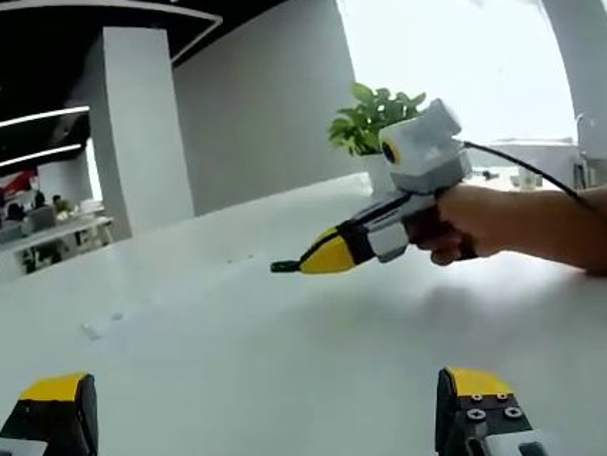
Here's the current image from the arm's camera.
Query: Taking 5 inches as the threshold, is the surface at column 472, row 325 beyond it from the camera? Write 1 for yes and 0 for no.
Result: 1
Query: Taking 7 inches as the threshold, is the surface at column 386, row 319 beyond it from the camera? Write 1 for yes and 0 for no.
Result: 1
Query: Taking 4 inches as the threshold, is the surface at column 187, row 379 beyond it from the camera? Write 1 for yes and 0 for no.
Result: 1
Query: Taking 210 inches as the threshold, is the surface at column 214, row 149 beyond it from the camera? Write 1 for yes and 0 for no.
Result: 0
Query: Taking 200 inches as the threshold, is the surface at column 330, row 19 beyond it from the camera? Write 1 for yes and 0 for no.
Result: 0
Query: Taking 10 inches as the threshold, is the surface at column 24, row 289 beyond it from the camera? Write 1 for yes and 0 for no.
Result: 1
Query: the depth at the surface at column 373, row 310? [inches]
Result: 10.4
Query: Based on this photo, what's the distance between the surface at column 330, row 19 and the surface at column 472, row 325? [inches]
Result: 102.5
